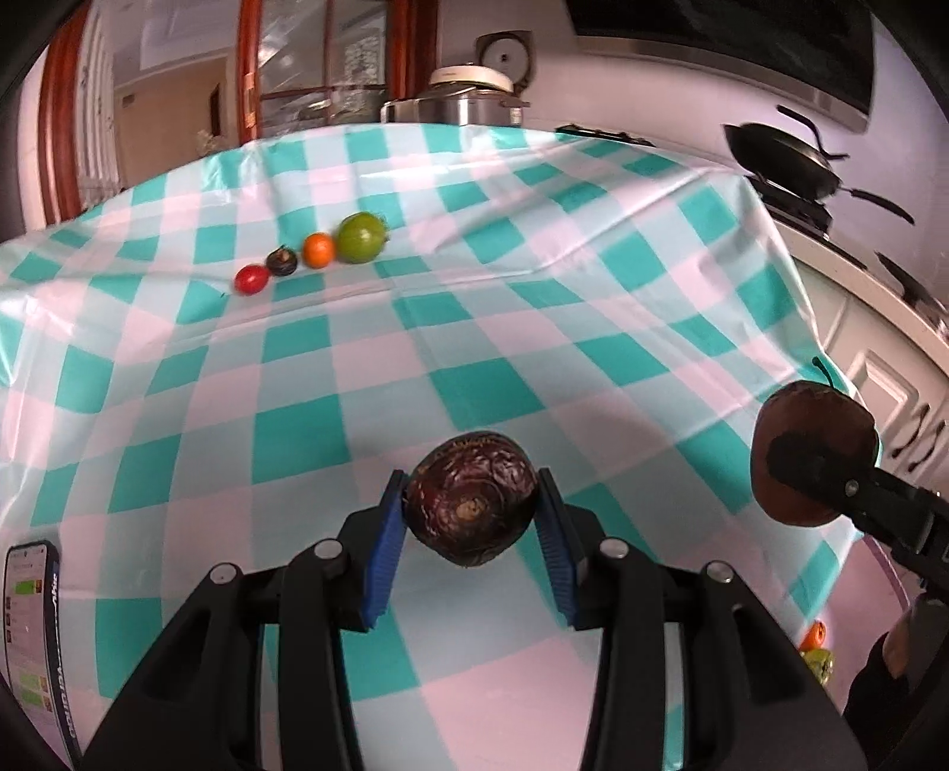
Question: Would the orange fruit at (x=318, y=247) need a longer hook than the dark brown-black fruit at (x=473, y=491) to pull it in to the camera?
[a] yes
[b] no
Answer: [a]

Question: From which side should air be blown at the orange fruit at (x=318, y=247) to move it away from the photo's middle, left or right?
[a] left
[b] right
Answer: [b]

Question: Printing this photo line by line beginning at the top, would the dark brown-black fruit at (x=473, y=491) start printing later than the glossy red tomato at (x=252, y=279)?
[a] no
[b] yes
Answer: [b]

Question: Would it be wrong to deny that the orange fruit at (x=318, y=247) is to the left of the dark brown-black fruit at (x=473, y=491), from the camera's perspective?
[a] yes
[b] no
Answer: [a]

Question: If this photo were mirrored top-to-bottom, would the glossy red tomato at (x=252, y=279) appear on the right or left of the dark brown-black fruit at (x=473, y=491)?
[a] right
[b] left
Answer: [b]

